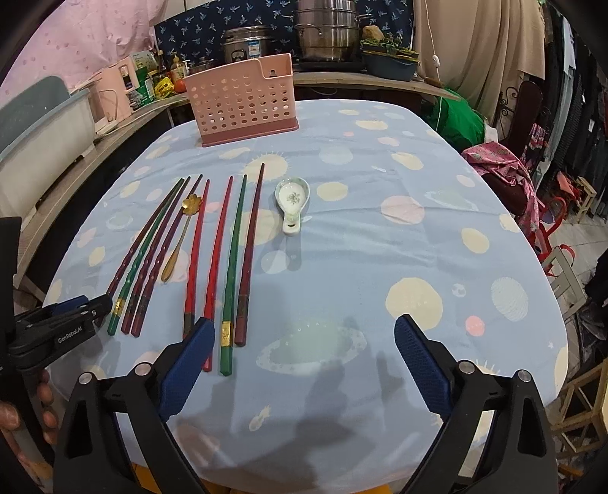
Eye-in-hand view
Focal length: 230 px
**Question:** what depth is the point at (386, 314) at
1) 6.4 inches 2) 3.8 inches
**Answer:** 1

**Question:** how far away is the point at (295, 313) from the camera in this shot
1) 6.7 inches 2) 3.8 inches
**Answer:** 1

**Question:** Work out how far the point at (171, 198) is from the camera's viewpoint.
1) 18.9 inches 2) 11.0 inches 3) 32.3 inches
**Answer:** 2

